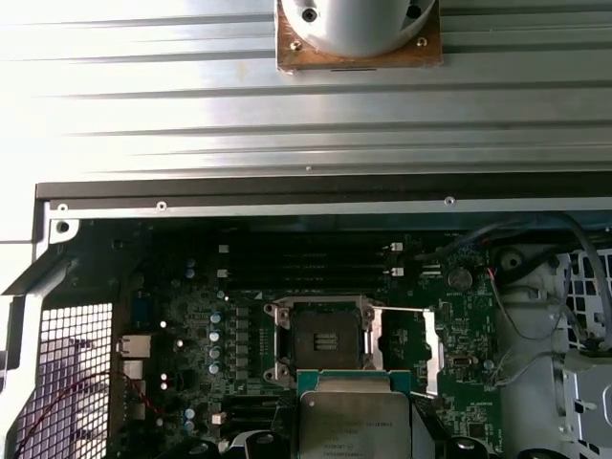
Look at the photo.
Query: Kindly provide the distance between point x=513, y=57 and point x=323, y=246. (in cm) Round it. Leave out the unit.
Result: 26
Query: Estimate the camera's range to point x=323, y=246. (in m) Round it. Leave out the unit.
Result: 0.32
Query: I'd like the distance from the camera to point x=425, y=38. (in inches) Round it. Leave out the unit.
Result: 14
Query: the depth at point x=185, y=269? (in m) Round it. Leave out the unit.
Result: 0.33
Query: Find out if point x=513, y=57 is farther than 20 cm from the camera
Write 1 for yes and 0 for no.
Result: 1
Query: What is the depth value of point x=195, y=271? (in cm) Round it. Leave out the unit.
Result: 33
